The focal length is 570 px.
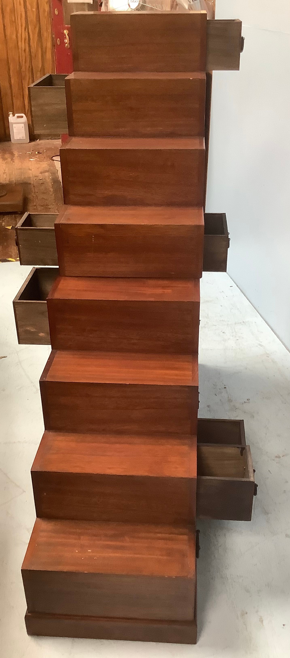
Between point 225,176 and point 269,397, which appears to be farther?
point 225,176

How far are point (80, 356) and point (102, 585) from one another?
1.95ft

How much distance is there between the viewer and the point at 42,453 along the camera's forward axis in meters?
1.51

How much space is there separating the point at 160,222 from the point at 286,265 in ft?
4.18

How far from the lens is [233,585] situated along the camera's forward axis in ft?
5.35

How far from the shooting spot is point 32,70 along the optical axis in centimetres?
576

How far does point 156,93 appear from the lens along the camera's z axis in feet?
4.99

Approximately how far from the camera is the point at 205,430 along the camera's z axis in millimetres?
1910

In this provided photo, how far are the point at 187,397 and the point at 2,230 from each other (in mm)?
3017

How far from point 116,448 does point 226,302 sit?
172 centimetres

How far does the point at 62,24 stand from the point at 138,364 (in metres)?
5.02

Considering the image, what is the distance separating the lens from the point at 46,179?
492cm

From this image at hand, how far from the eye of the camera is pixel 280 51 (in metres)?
2.40

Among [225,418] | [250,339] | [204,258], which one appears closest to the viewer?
[204,258]

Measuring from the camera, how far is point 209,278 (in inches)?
133

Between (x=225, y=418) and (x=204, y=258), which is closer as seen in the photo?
(x=204, y=258)

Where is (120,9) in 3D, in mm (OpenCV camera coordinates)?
(-78, -1010, 1794)

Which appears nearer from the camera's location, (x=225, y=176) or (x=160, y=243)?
(x=160, y=243)

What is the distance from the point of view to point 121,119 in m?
1.57

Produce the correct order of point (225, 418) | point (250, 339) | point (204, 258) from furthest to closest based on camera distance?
1. point (250, 339)
2. point (225, 418)
3. point (204, 258)

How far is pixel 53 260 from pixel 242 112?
5.16 feet

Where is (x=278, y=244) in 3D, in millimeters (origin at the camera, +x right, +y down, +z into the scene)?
(627, -397, 2669)

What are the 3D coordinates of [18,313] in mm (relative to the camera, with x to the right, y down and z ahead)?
(-361, -44, 1624)
